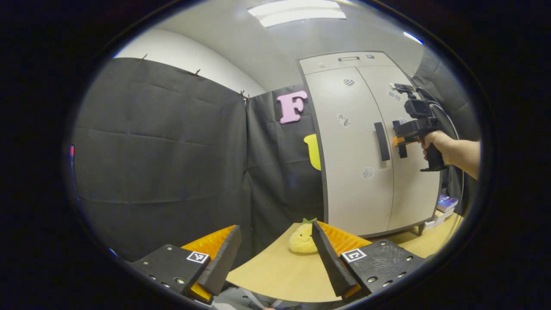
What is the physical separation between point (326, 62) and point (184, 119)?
1027mm

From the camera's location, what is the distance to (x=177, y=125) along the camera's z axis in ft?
2.53

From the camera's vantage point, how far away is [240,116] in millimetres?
1447

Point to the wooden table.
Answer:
(275, 275)

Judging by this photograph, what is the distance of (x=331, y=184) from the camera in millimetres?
520

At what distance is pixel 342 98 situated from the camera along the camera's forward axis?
0.50 metres

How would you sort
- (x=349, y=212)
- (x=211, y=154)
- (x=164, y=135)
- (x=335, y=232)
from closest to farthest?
1. (x=335, y=232)
2. (x=349, y=212)
3. (x=164, y=135)
4. (x=211, y=154)

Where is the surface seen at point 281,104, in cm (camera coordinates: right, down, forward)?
(7.0, -63.4, 134.4)

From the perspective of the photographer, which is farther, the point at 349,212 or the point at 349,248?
the point at 349,212

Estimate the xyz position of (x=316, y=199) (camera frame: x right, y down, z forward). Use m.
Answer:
(0.376, 0.425, 1.155)

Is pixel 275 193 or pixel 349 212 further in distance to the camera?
pixel 275 193

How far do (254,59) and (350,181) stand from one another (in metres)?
3.06

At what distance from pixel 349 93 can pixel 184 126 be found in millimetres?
1051

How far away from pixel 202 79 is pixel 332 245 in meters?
1.48

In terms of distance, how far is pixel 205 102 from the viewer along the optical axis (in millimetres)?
1019

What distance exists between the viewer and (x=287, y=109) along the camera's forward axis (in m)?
1.30

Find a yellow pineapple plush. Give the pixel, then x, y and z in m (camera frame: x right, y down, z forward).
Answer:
(301, 238), at (0.155, 0.520, 0.645)

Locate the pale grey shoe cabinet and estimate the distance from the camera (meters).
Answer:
[357, 181], 0.465 meters

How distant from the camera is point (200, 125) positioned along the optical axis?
37.76 inches

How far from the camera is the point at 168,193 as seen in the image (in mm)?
649
